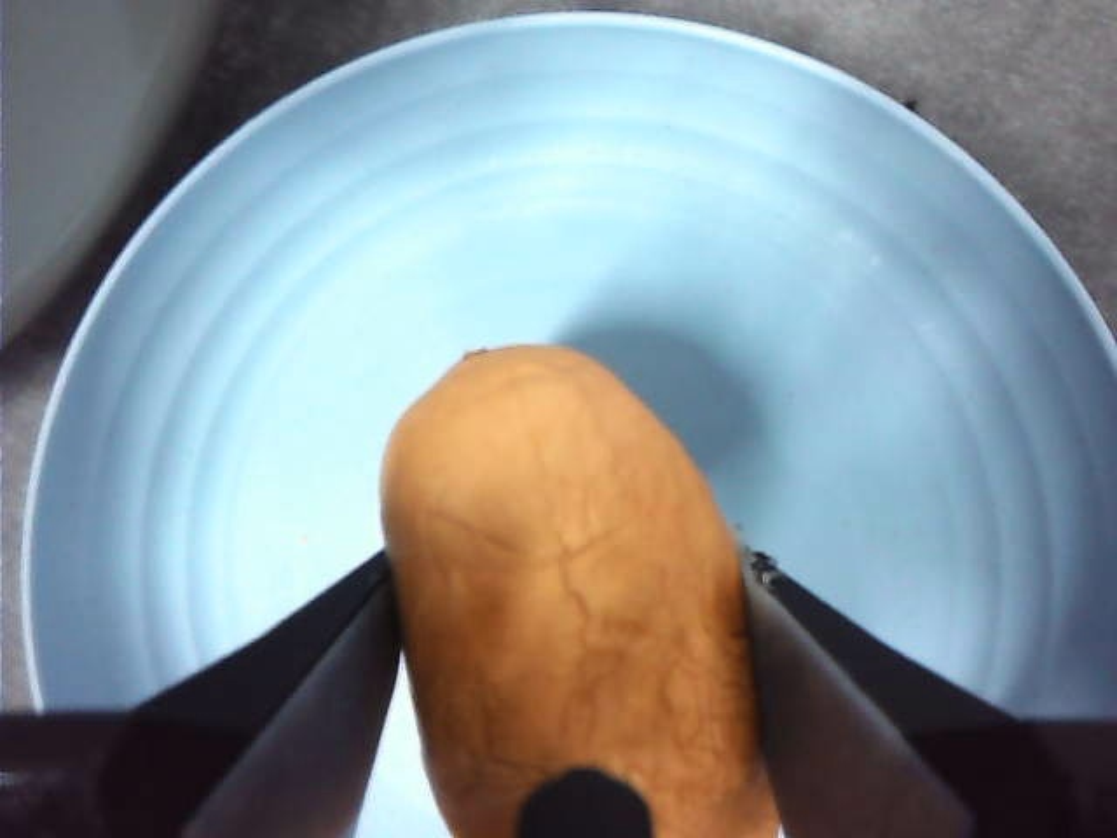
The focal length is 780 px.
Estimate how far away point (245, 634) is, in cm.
16.3
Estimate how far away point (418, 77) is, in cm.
14.3
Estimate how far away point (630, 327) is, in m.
0.16
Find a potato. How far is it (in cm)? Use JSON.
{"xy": [564, 550], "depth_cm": 9.7}
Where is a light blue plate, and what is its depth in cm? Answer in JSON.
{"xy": [685, 201], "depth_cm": 15.2}
